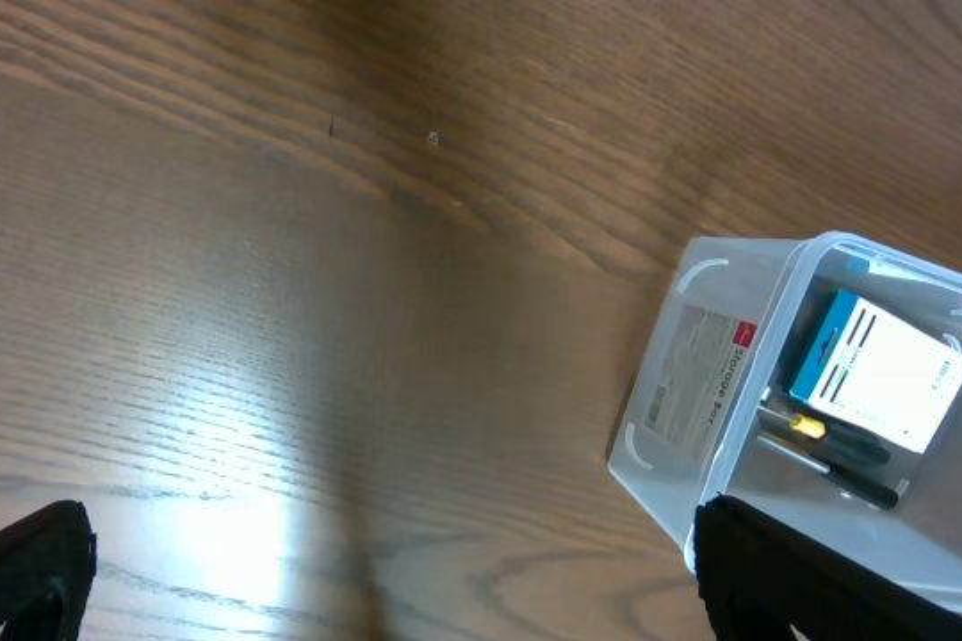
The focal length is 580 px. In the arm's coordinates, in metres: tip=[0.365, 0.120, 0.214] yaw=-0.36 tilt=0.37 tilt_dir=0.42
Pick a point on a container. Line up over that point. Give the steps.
Container: pixel (690, 454)
Spot straight below the gripper: (305, 302)
Gap right in the image ~ 0.192 m
Gap up in the image ~ -0.075 m
Image right, in the arm's axes = (cos(yaw), sin(yaw)) = (cos(-0.36), sin(-0.36)) = (0.936, -0.352)
Image up, in the arm's axes = (-sin(yaw), cos(yaw)) = (0.352, 0.936)
Move = gap right * image right + gap up * image up = 0.192 * (0.936, -0.352) + (-0.075) * (0.352, 0.936) = (0.153, -0.138) m
Goal = tip + move = (0.365, 0.120) + (0.153, -0.138) = (0.518, -0.018) m
Length of the move = sqrt(0.153**2 + (-0.138)**2) = 0.206 m
Already lined up (within 0.02 m)? 0.206 >= 0.02, so no
